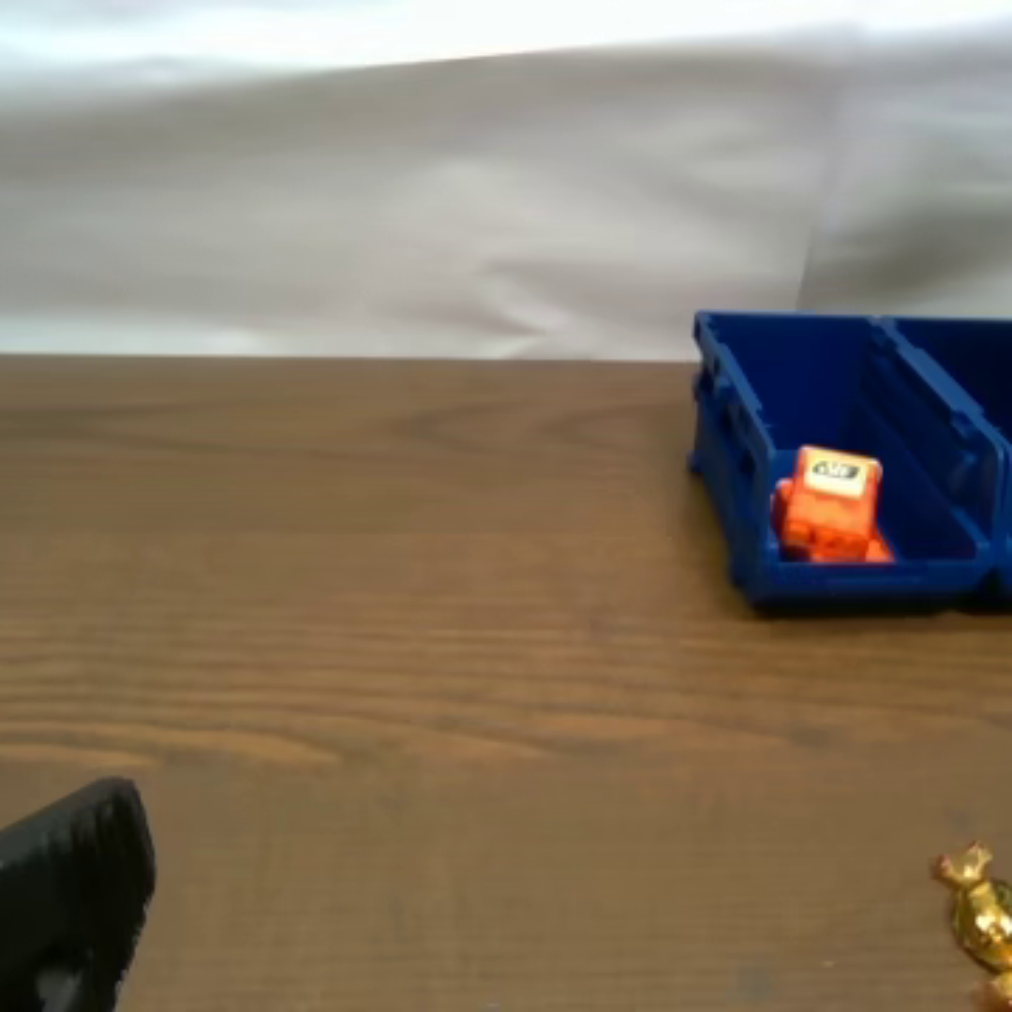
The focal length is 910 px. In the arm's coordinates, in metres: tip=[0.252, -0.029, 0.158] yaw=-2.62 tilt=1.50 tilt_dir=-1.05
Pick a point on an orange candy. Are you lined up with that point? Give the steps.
Orange candy: pixel (825, 501)
Going straight down, the gripper lands: below the picture
Offset right in the picture ≈ 0.098 m
Offset up in the picture ≈ 0.279 m
Picture right, in the arm's axes = (cos(yaw), sin(yaw)) = (cos(-2.62), sin(-2.62)) = (-0.867, -0.498)
Picture up, in the arm's axes = (-sin(yaw), cos(yaw)) = (0.498, -0.867)
Move = offset right * picture right + offset up * picture up = 0.098 * (-0.867, -0.498) + 0.279 * (0.498, -0.867) = (0.054, -0.291) m
Target = tip + move = (0.252, -0.029) + (0.054, -0.291) = (0.306, -0.320) m
Length of the move = sqrt(0.054^2 + (-0.291)^2) = 0.296 m
Lined up (within 0.02 m)? 0.296 >= 0.02, so no
